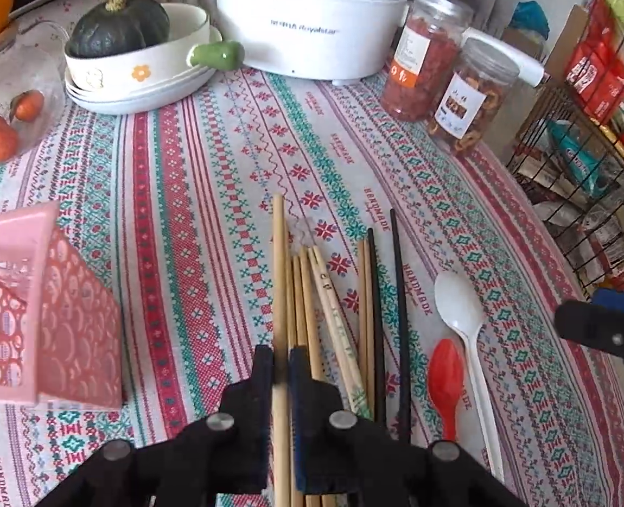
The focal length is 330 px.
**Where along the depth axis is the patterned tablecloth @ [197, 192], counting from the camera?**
About 235 millimeters.

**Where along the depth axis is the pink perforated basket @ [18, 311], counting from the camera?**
About 133 millimeters.

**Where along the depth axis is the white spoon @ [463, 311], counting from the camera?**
About 209 millimeters.

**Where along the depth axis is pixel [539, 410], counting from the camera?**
About 186 millimeters.

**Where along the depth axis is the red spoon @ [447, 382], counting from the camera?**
About 184 millimeters.

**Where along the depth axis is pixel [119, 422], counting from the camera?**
About 146 millimeters.

